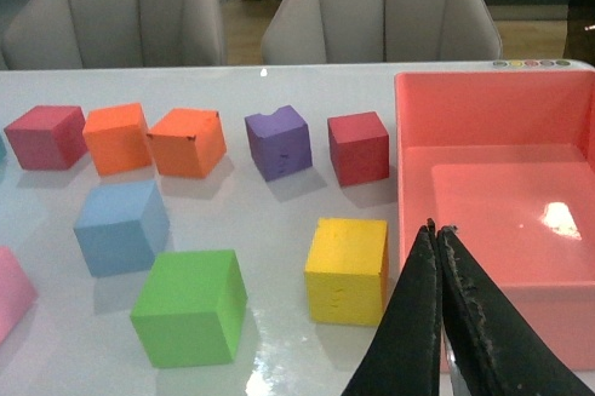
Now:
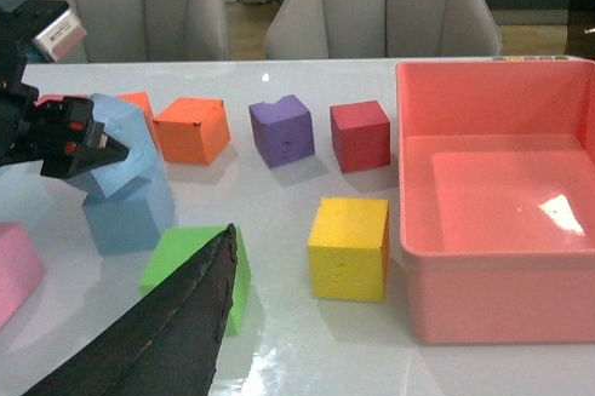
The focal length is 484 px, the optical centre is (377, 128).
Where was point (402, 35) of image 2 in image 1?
[401, 37]
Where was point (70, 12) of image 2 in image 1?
moved
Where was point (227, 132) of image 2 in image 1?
[223, 144]
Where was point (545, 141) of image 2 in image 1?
[547, 151]
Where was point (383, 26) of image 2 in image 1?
[382, 28]
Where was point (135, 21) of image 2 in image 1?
[130, 23]
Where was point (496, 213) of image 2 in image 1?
[497, 230]
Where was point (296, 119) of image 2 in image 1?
[292, 132]
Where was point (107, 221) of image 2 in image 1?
[99, 243]
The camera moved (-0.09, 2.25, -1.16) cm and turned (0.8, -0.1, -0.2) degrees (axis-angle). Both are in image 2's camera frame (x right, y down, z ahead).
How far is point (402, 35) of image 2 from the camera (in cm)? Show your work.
Match in image 1: (401, 37)
Lens distortion: small
Corrected for the turn = (401, 37) rotated by (-0.8, 0.1, 0.2) degrees = (402, 44)
Shift in y = 44 − 35 = 9 px, too small to triangulate
Depth ≈ 105.4 cm
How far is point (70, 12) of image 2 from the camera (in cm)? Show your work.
Match in image 1: it moved, so can't triangulate
Depth ≈ 35.9 cm
